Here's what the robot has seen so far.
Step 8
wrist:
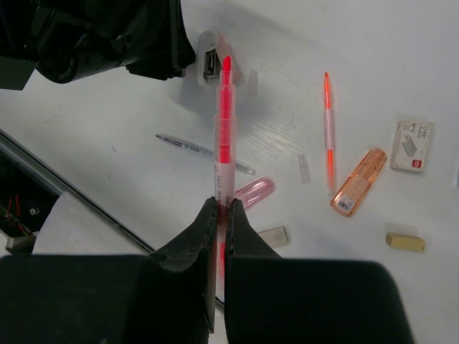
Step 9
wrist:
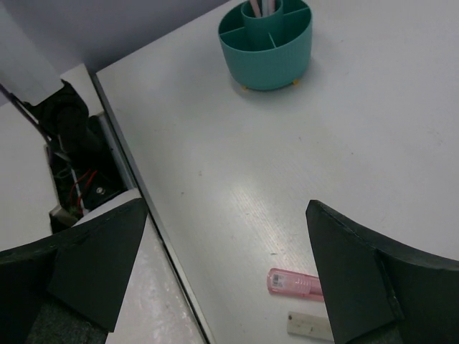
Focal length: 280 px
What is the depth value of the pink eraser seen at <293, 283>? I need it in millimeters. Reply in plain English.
From where the picture was taken, the pink eraser seen at <293, 283> is about 317 mm away.
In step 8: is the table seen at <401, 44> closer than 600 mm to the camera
yes
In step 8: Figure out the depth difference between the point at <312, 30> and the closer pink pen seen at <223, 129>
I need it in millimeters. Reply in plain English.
Seen from the camera, the point at <312, 30> lies further off than the pink pen seen at <223, 129> by about 219 mm.
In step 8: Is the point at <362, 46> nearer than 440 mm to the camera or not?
yes
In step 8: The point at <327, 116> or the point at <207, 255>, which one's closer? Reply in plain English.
The nearer to the camera, of the point at <207, 255> and the point at <327, 116>, is the point at <207, 255>.
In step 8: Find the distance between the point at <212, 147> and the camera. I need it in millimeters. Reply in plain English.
Looking through the camera, the point at <212, 147> is about 371 mm away.
